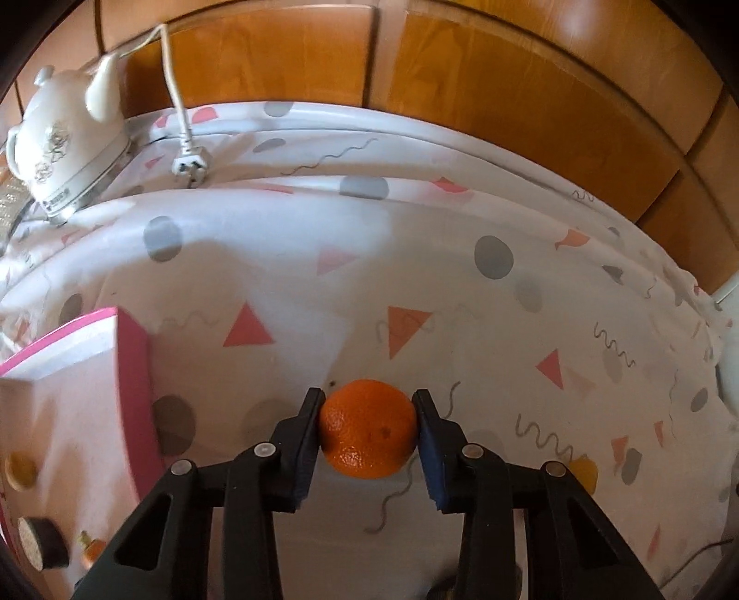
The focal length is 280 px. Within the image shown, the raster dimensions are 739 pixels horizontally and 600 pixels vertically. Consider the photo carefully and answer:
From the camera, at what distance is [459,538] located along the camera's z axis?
103 millimetres

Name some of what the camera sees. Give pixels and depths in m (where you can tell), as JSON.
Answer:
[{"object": "patterned tablecloth", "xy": [370, 259], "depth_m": 0.168}, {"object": "small yellow fruit", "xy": [583, 471], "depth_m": 0.107}, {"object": "wooden wall", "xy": [462, 93], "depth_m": 0.194}, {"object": "white kettle", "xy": [65, 143]}, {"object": "pink-rimmed box", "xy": [79, 397]}]

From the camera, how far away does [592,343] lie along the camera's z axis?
0.555ft

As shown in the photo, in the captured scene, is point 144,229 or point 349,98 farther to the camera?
point 349,98

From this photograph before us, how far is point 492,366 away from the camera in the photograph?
0.150 m

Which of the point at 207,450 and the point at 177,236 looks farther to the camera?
the point at 177,236

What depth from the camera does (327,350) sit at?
140 millimetres

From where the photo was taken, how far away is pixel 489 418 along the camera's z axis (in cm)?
13.6

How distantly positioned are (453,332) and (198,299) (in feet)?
0.480

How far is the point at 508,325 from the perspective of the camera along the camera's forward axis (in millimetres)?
164

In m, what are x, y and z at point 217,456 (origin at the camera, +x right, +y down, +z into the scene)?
(-0.069, 0.062, 0.106)

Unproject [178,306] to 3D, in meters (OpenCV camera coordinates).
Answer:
(-0.107, -0.008, 0.136)

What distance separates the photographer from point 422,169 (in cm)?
20.6

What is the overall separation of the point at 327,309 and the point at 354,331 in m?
0.019

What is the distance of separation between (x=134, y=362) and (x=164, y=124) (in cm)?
29.9

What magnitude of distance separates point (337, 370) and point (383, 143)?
0.196 metres

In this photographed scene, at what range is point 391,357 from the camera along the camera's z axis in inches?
5.68

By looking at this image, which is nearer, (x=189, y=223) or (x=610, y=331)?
(x=189, y=223)
